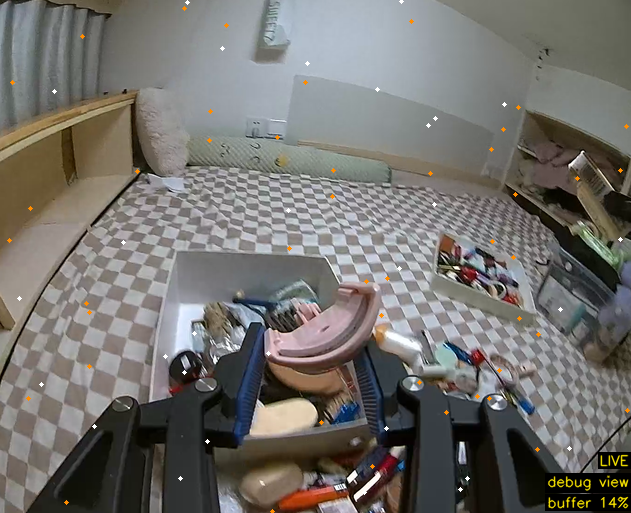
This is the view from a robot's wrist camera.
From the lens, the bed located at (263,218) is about 31.4 inches away.
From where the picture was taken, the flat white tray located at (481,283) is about 26.5 inches away.
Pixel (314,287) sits 20.9 inches from the camera.
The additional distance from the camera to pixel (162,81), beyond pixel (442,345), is 15.6 inches.
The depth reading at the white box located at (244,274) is 19.0 inches.
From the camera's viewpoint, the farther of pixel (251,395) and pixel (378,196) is pixel (378,196).
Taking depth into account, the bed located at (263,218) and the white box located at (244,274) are 13.5 inches apart.
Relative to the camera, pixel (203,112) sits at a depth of 40.8 inches.
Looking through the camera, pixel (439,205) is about 44.9 inches away.
